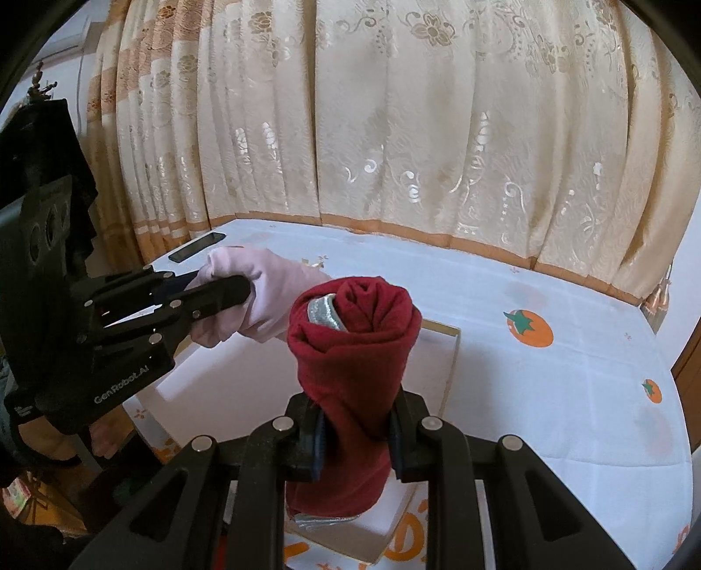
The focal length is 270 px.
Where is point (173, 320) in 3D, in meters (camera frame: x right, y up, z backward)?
(-0.094, -0.010, -0.117)

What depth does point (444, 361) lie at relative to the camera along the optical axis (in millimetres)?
288

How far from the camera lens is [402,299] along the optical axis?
0.339 feet

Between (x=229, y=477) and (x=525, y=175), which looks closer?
(x=229, y=477)

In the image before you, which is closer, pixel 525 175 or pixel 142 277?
pixel 142 277

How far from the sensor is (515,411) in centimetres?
22.6

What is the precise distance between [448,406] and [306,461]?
214 mm

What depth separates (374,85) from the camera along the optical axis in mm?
402

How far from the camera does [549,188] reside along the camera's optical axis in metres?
0.366

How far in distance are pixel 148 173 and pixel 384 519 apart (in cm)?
126.8

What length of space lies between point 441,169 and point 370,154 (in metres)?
0.150

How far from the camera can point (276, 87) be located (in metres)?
0.460

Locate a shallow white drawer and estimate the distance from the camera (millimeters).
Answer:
(451, 351), 296 millimeters

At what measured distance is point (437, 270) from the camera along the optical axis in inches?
18.48

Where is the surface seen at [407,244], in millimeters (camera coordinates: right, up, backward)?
(116, 123, -564)

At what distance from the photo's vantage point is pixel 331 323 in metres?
0.095

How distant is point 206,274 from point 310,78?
0.569 metres

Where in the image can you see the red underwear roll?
(351, 333)

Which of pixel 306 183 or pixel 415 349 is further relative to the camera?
pixel 306 183
